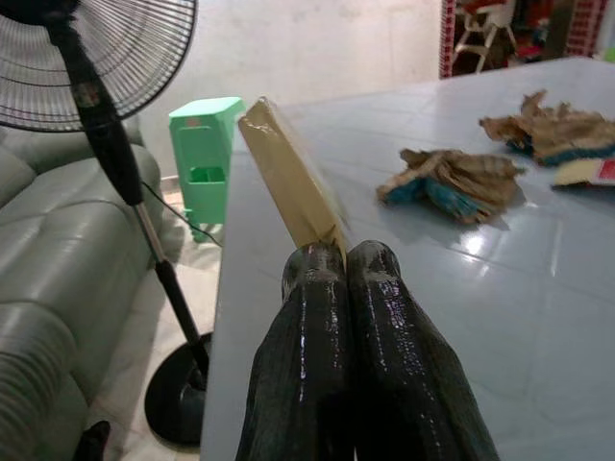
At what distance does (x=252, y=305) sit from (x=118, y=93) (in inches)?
20.62

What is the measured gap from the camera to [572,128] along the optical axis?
0.457 metres

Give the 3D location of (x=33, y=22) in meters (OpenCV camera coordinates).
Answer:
(-0.351, -0.267, 0.490)

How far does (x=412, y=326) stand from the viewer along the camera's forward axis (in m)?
0.066

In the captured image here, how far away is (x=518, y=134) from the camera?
459 mm

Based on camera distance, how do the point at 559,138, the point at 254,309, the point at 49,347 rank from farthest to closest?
1. the point at 49,347
2. the point at 559,138
3. the point at 254,309

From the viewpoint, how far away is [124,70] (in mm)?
624

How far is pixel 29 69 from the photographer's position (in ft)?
1.858

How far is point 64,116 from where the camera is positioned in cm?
62.4

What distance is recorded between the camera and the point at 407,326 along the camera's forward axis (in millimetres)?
66

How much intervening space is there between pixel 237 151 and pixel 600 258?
46.5cm

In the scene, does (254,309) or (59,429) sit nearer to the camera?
(254,309)

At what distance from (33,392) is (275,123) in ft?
2.827

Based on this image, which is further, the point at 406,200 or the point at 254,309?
the point at 406,200

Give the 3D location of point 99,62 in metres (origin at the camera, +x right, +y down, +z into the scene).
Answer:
(-0.341, -0.275, 0.623)

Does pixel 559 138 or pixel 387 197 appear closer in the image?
pixel 387 197

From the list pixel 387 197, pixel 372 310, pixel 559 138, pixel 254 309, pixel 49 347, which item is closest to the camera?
pixel 372 310

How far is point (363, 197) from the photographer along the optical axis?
0.419 metres

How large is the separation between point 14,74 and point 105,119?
0.127 metres

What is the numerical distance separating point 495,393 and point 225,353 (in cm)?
16.1

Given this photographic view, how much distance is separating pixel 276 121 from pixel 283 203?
0.034m

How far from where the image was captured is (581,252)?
29.8 centimetres

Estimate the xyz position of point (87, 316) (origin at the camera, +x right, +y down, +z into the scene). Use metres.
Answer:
(-0.549, 0.205, 0.954)
